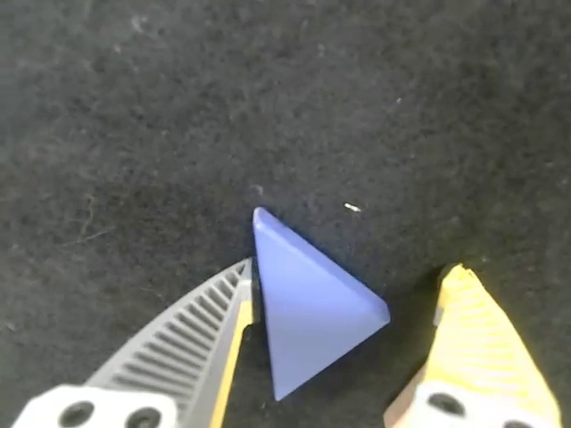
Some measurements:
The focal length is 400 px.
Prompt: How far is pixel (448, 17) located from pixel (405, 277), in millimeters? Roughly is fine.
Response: 65

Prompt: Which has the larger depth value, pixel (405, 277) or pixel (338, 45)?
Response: pixel (405, 277)

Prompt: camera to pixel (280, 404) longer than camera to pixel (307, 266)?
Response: Yep.

